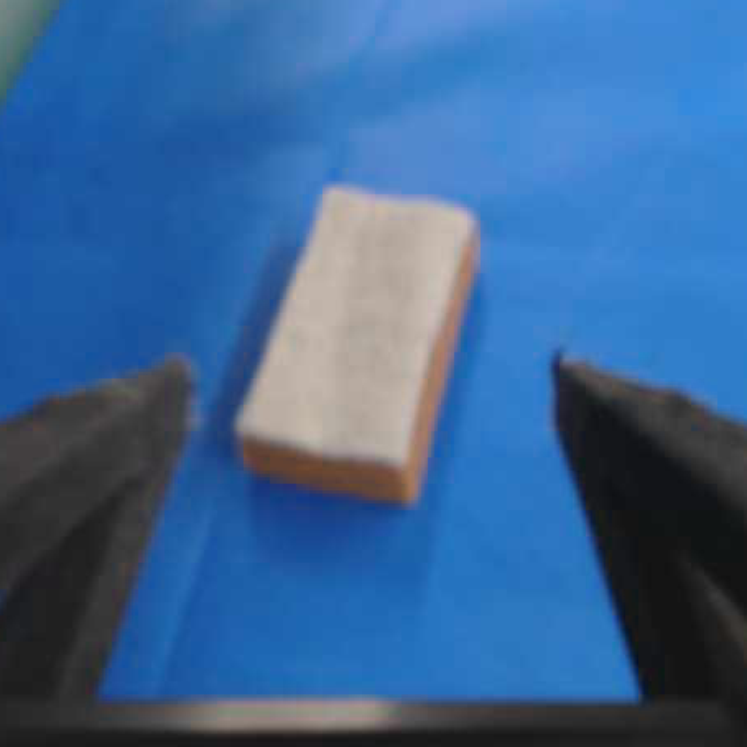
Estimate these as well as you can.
### For a two-finger grasp, how wide is the sponge at (362,344) in cm?
6.3

### real length of the sponge at (362,344) in cm?
10.8

### what is distance of the sponge at (362,344) to the camera
Give it in cm.
33.7

